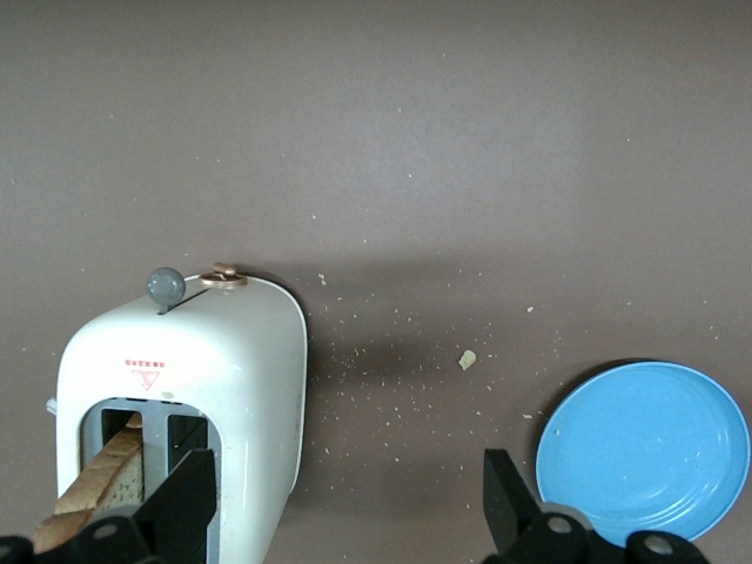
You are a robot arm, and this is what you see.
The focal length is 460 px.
I need to line up with the white toaster at (x=187, y=389). How far sideways, in cm? Roughly is fine. Count right as positive.
=> -11
Would a 6 centimetres advance of the TCP along its approach vector fall short of the white toaster at (x=187, y=389)?
=> Yes.
